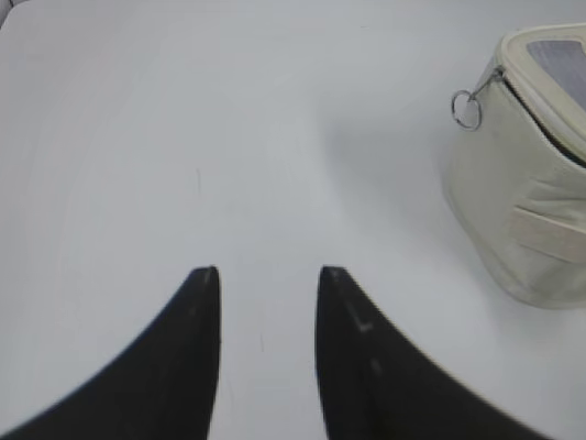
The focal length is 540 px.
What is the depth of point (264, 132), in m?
0.50
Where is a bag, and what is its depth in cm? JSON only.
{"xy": [546, 198], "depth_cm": 32.8}
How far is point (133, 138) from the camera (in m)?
0.49
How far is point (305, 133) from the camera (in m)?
0.50
